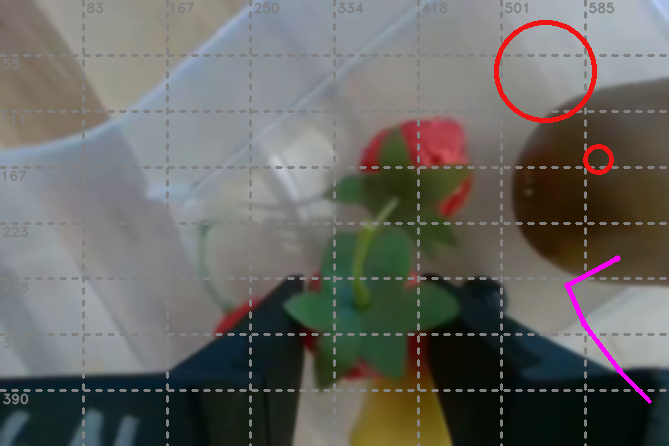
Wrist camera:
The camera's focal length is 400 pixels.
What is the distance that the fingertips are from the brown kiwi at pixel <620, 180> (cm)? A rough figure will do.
6 centimeters
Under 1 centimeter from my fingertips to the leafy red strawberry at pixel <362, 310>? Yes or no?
No
